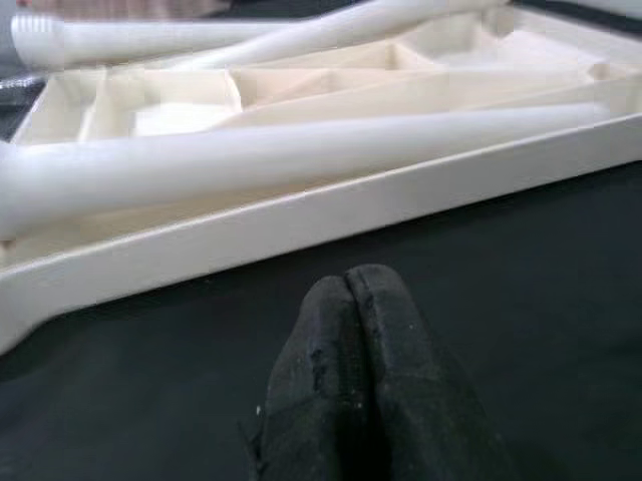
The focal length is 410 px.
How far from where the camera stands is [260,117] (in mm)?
193

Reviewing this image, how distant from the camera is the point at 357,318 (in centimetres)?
7.0

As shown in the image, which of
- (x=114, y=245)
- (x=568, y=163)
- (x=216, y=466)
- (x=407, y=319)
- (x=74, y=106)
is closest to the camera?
(x=407, y=319)

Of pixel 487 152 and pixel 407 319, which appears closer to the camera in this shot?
pixel 407 319

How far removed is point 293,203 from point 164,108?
16.5 centimetres

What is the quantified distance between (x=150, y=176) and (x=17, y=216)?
0.149 ft

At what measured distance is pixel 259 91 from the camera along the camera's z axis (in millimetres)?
240

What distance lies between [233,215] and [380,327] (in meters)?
0.087

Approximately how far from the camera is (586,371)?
11.9cm

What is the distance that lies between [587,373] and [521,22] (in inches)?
12.51

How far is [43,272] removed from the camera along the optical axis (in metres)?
0.128

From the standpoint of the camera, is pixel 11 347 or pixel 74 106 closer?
pixel 11 347

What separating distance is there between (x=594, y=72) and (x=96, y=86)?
294mm

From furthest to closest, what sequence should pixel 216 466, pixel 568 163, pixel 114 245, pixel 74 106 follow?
1. pixel 74 106
2. pixel 568 163
3. pixel 114 245
4. pixel 216 466

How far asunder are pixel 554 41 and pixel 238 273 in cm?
28.0

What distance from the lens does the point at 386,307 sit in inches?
2.69

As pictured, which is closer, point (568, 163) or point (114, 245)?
point (114, 245)

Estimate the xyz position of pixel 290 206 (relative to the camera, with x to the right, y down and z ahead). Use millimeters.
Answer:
(-13, -12, 143)

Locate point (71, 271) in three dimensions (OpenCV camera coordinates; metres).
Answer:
(-0.082, 0.009, 0.131)

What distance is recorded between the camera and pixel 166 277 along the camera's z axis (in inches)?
5.68

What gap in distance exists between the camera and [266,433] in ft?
0.185

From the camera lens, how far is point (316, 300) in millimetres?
74

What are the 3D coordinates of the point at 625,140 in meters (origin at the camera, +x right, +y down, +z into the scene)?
(0.128, -0.044, 0.176)
